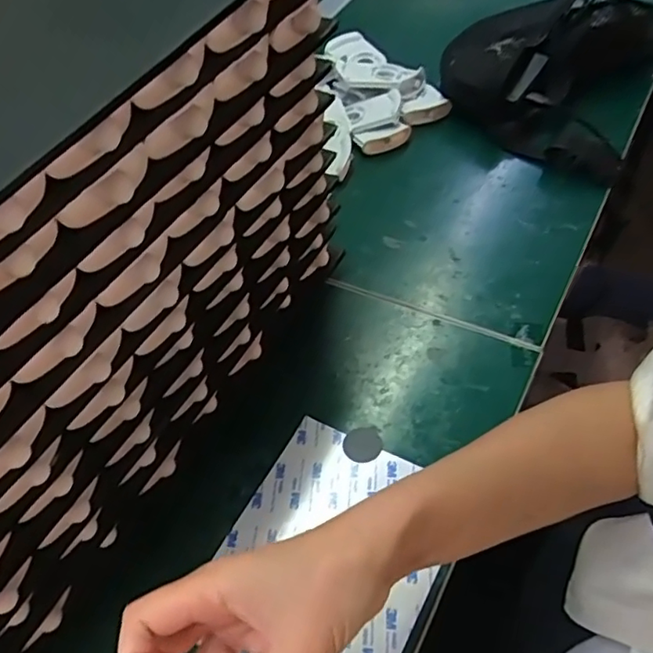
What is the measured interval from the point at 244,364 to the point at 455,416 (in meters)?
0.174

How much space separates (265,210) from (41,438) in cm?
21.5

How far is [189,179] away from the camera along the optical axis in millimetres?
342

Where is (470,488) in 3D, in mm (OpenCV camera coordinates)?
(78, 89, 319)

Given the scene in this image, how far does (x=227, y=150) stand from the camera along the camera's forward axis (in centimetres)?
37.6

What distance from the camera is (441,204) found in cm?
62.9

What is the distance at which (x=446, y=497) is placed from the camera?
0.998ft

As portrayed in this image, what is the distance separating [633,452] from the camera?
0.358 metres

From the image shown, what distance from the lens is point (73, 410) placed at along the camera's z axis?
0.321 meters

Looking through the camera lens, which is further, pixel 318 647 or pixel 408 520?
pixel 408 520

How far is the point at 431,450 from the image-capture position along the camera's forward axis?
1.430 ft

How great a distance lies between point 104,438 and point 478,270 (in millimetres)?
366

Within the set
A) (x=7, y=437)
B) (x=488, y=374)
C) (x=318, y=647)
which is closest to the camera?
(x=318, y=647)

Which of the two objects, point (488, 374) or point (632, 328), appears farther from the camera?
point (632, 328)

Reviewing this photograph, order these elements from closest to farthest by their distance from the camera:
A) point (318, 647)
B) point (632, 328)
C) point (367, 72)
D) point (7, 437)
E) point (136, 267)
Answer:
point (318, 647)
point (7, 437)
point (136, 267)
point (367, 72)
point (632, 328)

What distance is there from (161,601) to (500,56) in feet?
2.252

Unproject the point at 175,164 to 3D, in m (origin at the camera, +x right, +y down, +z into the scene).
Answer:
(-0.083, -0.088, 0.327)

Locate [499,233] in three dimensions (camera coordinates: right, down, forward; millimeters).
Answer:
(171, -91, 594)

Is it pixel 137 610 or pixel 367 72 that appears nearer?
pixel 137 610

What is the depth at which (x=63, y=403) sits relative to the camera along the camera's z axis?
0.314m

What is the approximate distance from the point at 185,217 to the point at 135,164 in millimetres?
55

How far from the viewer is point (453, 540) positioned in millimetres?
318

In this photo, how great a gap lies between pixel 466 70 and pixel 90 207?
1.867 ft
